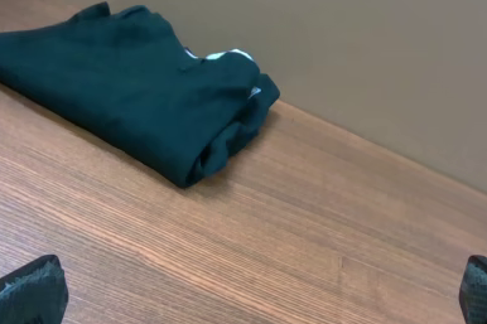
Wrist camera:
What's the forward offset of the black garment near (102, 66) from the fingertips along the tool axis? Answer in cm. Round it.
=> 35cm
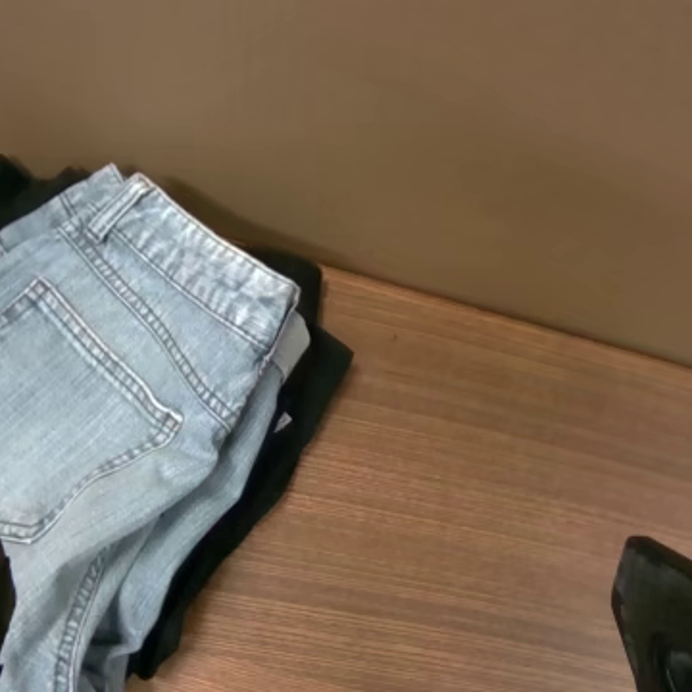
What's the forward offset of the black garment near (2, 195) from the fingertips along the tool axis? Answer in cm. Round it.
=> 38cm
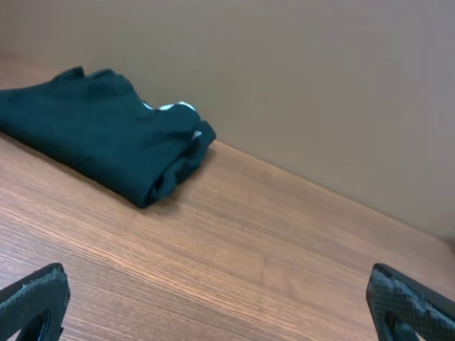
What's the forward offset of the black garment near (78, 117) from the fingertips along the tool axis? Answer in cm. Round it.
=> 34cm
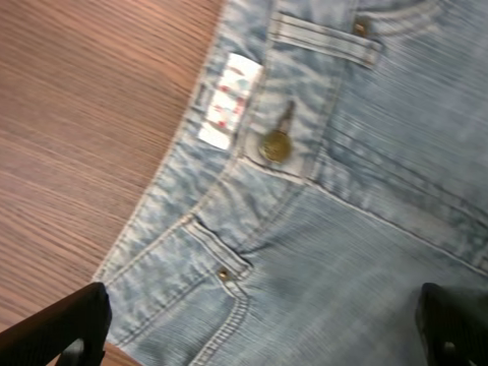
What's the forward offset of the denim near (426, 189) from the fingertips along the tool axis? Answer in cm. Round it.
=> 11cm
